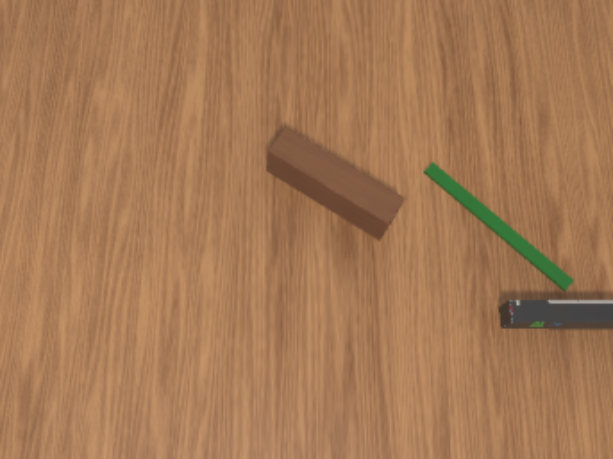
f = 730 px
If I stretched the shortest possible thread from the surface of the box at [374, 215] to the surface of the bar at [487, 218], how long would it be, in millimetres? 38
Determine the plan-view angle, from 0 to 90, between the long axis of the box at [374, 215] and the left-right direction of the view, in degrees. 33
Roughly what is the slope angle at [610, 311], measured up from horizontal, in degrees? 2
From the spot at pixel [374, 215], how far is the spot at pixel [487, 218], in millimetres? 86
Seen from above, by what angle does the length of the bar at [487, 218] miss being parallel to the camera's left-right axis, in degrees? 44
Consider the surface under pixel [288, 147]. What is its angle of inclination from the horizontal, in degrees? 1
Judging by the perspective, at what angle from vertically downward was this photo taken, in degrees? 20
